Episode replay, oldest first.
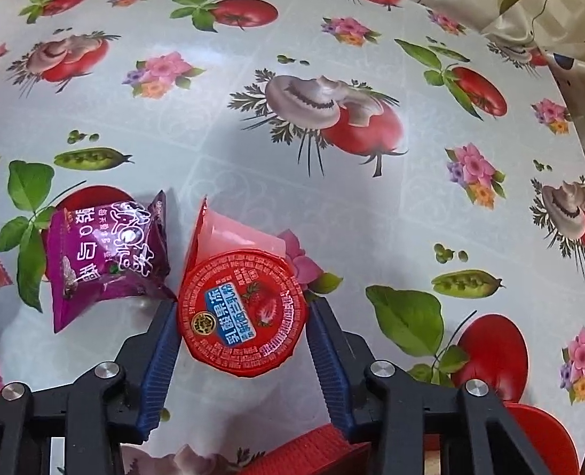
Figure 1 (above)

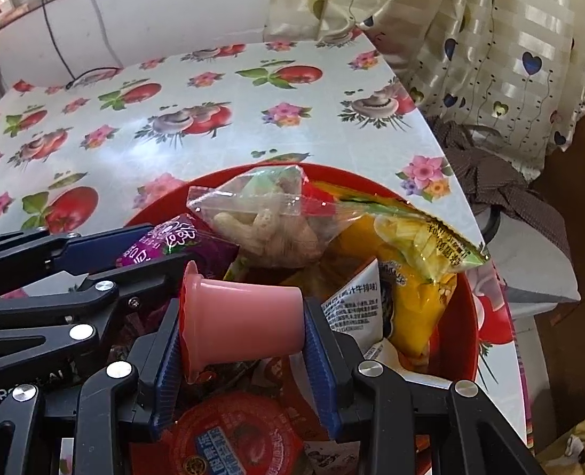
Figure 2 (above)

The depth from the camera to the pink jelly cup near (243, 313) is 9.8cm.
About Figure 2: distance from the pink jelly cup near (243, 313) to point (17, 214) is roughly 31.8cm
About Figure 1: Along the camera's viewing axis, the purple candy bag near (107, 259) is 11.0cm out.
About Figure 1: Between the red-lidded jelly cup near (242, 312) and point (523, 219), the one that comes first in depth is the red-lidded jelly cup near (242, 312).
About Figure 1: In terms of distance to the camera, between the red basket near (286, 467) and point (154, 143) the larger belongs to point (154, 143).
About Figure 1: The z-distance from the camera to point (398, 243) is 16.4cm.
